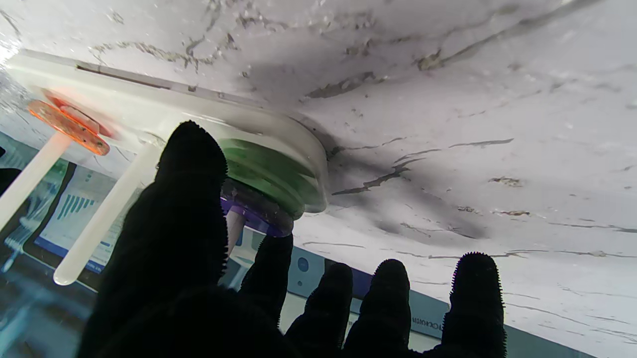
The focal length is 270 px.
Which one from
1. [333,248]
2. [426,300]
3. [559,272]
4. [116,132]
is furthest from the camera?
[426,300]

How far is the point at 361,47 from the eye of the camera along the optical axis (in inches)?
2.70

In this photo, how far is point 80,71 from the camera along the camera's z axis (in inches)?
5.42

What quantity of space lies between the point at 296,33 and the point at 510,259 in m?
0.153

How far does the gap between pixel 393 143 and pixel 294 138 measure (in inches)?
1.46

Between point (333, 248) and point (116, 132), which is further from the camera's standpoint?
point (333, 248)

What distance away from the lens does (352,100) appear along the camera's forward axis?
0.086 m

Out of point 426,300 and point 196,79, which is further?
point 426,300

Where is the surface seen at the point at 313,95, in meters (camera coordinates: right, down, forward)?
(0.002, -0.031, 0.091)

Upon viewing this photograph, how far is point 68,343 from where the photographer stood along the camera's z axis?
1.791 ft

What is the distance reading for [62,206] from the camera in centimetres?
79.3

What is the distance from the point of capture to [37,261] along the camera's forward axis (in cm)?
69.4

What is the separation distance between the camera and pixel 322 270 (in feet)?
1.800

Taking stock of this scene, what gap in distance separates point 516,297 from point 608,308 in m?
0.050

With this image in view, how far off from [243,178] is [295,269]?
1.553 feet

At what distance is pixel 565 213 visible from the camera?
9.2cm

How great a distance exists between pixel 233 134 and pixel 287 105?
0.027 m

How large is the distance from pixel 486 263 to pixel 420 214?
0.115 ft

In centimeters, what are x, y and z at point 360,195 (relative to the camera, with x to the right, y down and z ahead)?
(2.8, 0.4, 14.7)

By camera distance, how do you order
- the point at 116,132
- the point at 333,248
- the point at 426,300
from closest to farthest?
the point at 116,132
the point at 333,248
the point at 426,300

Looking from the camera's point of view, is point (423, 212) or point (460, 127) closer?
point (460, 127)

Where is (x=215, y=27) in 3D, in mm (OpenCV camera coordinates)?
(-28, -49, 82)

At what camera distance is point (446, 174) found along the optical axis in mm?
100
